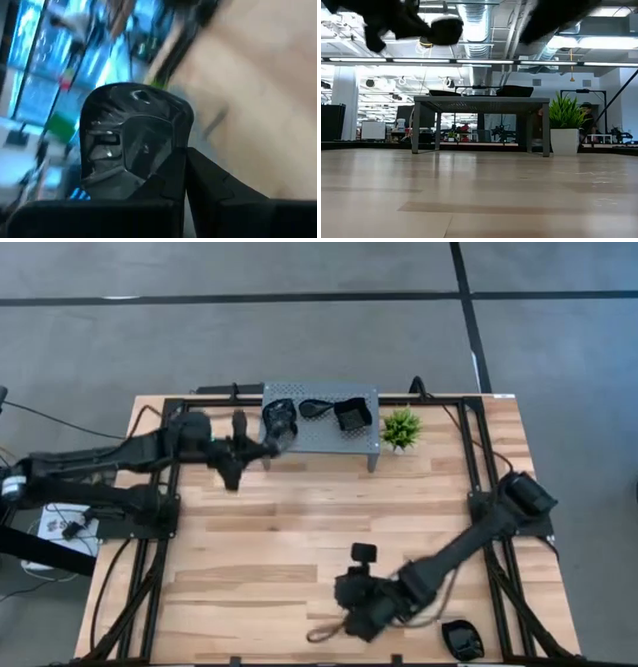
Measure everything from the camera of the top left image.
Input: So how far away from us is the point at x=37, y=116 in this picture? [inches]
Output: 168.1 inches.
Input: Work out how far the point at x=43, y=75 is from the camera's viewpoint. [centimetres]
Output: 397.2 centimetres.
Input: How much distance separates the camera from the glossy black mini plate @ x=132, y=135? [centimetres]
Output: 13.4 centimetres.
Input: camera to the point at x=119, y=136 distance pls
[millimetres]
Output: 136 millimetres.
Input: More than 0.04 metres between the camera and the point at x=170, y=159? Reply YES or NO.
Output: YES.
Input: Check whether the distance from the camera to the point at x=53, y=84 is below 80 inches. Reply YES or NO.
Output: NO.
